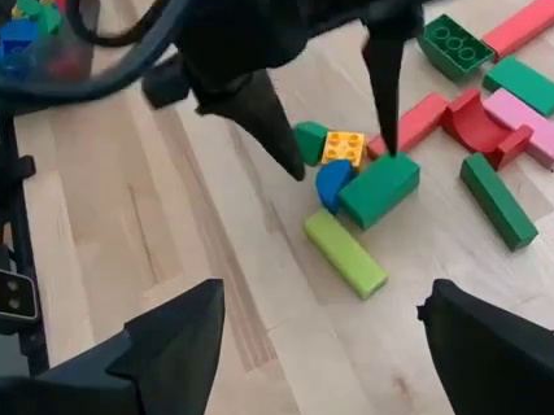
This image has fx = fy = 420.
The estimated width of the green block at [328, 234] is 1.0 inches.
Taking its longest dimension, the green block at [328, 234] measures about 3.0 inches.
The green block at [328, 234] lies at a distance from the yellow studded square at [345, 142] of about 3.2 inches.
